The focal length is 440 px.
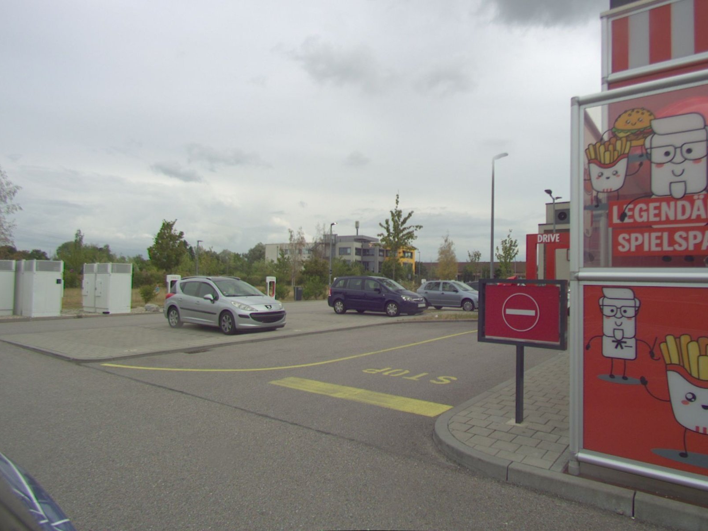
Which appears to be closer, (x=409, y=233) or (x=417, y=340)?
(x=417, y=340)

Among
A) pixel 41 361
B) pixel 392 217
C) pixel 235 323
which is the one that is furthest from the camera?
pixel 392 217

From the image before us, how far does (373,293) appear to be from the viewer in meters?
18.0

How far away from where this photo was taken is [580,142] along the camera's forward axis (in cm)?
297

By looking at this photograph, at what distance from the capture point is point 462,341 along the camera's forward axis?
33.9ft

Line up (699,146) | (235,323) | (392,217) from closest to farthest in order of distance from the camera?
1. (699,146)
2. (235,323)
3. (392,217)

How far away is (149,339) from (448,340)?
754 centimetres

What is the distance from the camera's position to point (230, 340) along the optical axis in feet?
34.4

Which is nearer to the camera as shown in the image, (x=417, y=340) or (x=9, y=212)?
(x=417, y=340)

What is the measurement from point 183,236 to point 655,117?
117ft

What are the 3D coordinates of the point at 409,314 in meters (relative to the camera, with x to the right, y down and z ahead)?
(2.20, 1.87, 17.24)

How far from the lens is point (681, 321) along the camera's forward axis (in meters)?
2.58

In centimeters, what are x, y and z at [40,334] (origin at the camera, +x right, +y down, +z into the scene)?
(-832, 179, 1219)

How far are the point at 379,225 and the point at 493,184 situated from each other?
21.8 feet

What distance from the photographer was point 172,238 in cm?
3413

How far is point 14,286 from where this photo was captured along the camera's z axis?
19.4 meters

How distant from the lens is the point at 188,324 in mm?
12755

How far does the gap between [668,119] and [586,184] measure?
0.59 m

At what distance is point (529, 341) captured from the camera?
10207 mm

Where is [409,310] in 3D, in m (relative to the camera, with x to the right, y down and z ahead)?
(2.20, 1.72, 17.22)

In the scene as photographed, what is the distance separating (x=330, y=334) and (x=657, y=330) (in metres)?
10.1

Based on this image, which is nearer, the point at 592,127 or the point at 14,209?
the point at 592,127

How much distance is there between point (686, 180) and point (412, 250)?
738 inches
